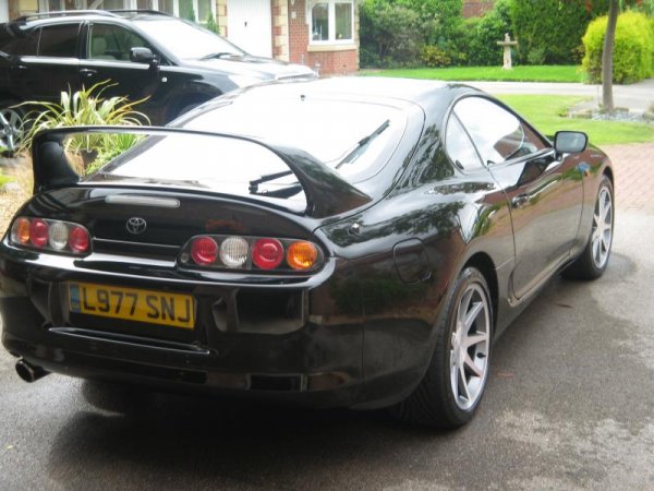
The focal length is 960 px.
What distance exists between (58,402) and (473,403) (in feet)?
6.19

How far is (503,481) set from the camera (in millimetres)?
3598

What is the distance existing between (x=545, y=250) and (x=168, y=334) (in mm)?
2534

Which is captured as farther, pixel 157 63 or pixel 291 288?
pixel 157 63

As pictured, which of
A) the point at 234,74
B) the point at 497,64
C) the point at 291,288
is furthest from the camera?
the point at 497,64

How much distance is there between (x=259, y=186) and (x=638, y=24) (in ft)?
78.9

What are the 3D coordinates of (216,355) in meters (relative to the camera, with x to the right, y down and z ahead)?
(-0.39, 0.39, 3.39)

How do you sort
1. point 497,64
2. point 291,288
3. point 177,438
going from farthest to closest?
point 497,64 → point 177,438 → point 291,288

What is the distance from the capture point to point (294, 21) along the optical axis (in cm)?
3148

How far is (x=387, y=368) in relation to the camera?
3.58 m

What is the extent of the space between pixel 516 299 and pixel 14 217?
95.1 inches

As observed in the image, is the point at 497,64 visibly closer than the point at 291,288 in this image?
No

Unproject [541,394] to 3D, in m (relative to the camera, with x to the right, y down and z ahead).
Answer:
(1.00, 0.70, 4.51)

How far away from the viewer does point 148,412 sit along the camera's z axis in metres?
4.28

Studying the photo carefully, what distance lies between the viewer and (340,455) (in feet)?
12.7

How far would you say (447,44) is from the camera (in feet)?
120

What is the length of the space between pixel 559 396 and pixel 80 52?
8739 mm

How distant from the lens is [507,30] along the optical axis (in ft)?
114

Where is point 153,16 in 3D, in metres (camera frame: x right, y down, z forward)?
(-2.17, -2.85, 12.04)

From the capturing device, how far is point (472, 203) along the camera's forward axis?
14.0ft

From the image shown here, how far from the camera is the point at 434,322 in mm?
3760

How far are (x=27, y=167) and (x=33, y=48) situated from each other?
396 cm

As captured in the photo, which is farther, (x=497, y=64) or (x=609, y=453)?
(x=497, y=64)
